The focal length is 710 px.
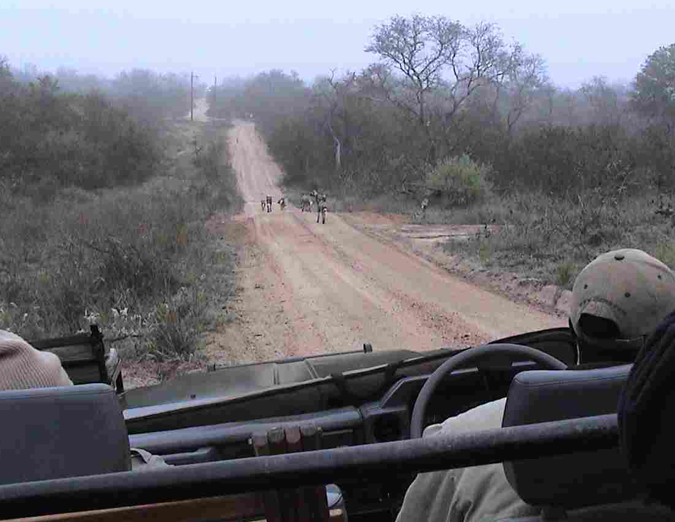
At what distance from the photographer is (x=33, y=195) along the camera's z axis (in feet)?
73.3

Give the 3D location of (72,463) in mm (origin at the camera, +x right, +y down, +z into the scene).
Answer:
(-539, 412, 1435)

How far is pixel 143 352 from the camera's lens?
23.4ft

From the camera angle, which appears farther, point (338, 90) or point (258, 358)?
point (338, 90)

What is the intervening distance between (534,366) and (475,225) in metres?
13.4

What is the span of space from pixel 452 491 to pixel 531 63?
125ft

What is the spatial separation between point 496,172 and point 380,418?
21097 mm

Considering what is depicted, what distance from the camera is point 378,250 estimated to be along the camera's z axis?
1336 cm

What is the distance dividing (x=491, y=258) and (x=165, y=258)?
16.6 feet

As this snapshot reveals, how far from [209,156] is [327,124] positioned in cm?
852

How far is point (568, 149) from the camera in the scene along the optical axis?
21287 millimetres

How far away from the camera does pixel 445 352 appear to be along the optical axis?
9.33 feet

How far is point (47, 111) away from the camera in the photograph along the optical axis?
2839cm

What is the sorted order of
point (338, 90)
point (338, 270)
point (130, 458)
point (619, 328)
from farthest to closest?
point (338, 90)
point (338, 270)
point (619, 328)
point (130, 458)

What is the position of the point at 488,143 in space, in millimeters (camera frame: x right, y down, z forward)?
(5483, -4253, 25595)

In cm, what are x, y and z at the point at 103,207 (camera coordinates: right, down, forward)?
(-592, -136, 1781)

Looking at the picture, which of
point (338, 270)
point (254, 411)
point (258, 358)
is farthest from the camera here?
point (338, 270)

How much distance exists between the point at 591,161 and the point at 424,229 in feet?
23.4

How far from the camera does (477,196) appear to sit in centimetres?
1964

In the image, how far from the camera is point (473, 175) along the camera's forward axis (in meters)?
20.2

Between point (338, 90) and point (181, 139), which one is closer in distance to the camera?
point (338, 90)

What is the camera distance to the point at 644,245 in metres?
10.8

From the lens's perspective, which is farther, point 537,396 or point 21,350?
point 21,350
